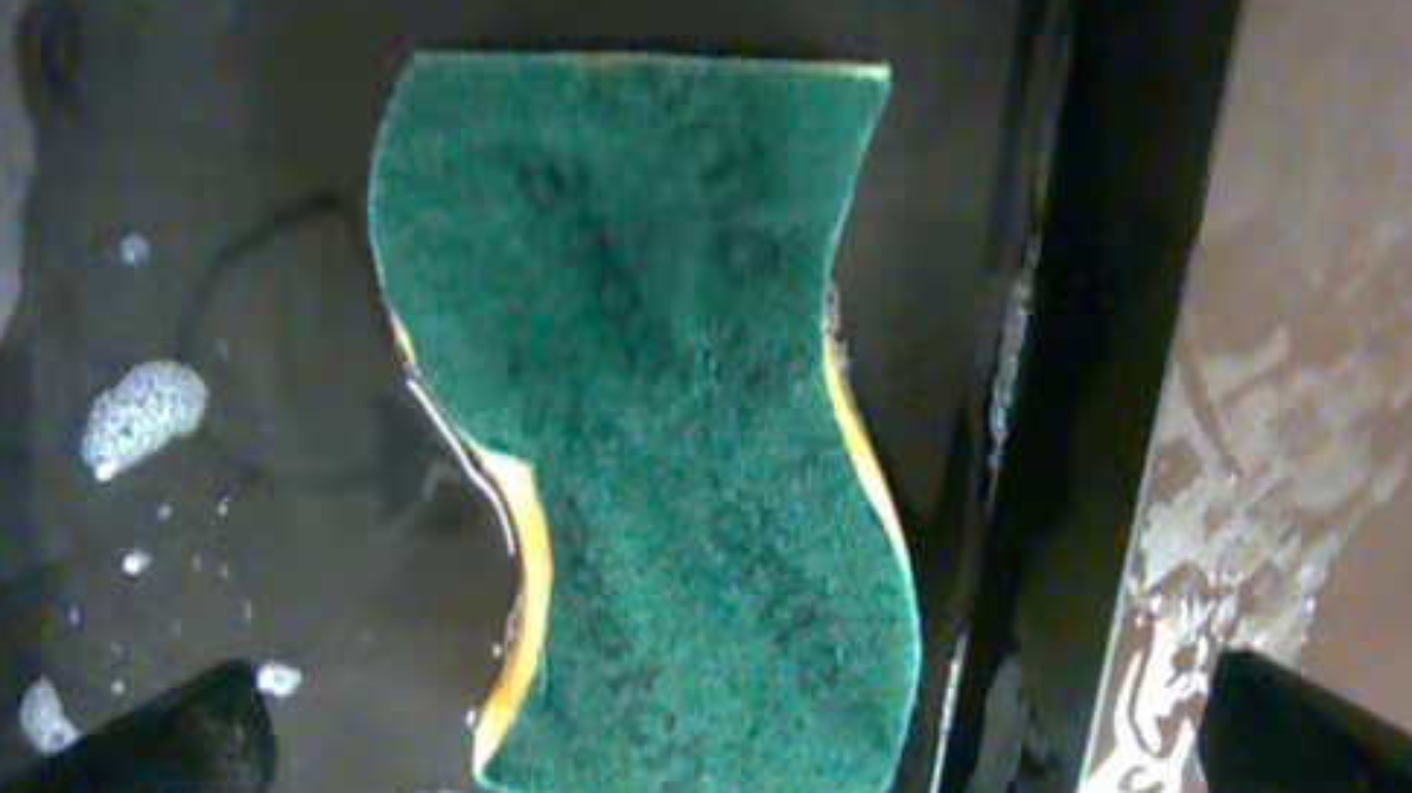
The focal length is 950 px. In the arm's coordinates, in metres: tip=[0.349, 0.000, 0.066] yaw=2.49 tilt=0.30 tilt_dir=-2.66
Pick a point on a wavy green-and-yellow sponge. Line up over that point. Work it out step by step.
Wavy green-and-yellow sponge: pixel (654, 432)
Where the gripper would land: (700, 552)
Offset right in the image: about -0.006 m
Offset up in the image: about 0.018 m
Image right, in the arm's axes = (cos(yaw), sin(yaw)) = (cos(2.49), sin(2.49)) = (-0.795, 0.606)
Image up, in the arm's axes = (-sin(yaw), cos(yaw)) = (-0.606, -0.795)
Move = offset right * image right + offset up * image up = -0.006 * (-0.795, 0.606) + 0.018 * (-0.606, -0.795) = (-0.006, -0.018) m
Target = tip + move = (0.349, 0.000) + (-0.006, -0.018) = (0.343, -0.018) m
Distance to move = sqrt((-0.006)^2 + (-0.018)^2) = 0.019 m
Lined up to begin with (within 0.02 m)? 0.019 < 0.02, so yes
